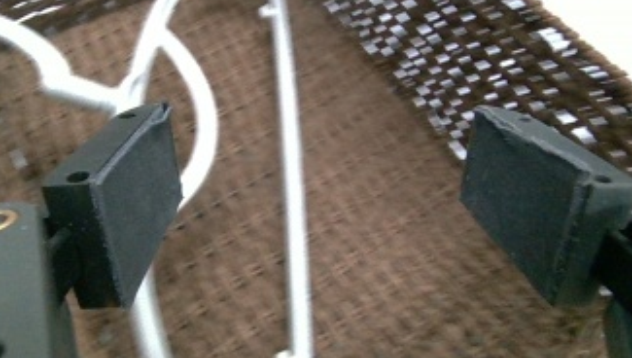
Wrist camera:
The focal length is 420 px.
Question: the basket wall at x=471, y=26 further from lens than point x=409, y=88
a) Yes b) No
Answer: b) No

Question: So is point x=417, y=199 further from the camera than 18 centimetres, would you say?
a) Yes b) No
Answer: a) Yes

